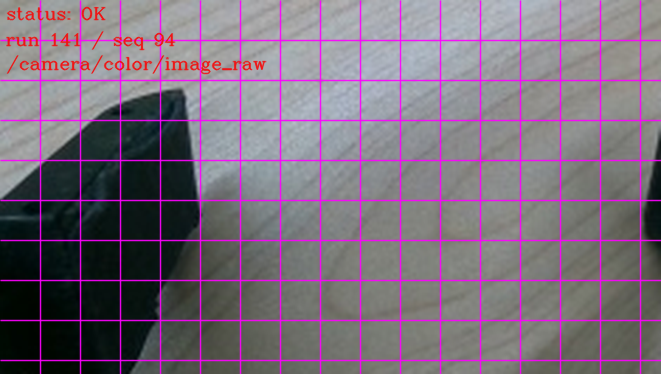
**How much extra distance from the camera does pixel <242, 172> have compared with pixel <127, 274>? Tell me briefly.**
Behind pixel <127, 274>, at a greater camera distance, sits pixel <242, 172>, by 1.3 inches.

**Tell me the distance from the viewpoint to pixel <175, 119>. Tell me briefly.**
From the lens, pixel <175, 119> is about 3.4 inches away.

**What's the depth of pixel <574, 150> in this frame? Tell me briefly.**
In camera coordinates, pixel <574, 150> has a depth of 4.2 inches.

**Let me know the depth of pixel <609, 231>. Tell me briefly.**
Pixel <609, 231> has a depth from the camera of 4.0 inches.

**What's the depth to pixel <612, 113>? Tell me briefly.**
The camera sees pixel <612, 113> at a depth of 4.3 inches.

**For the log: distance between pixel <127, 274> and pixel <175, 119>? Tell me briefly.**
The segment joining pixel <127, 274> and pixel <175, 119> has a length of 0.9 inches.

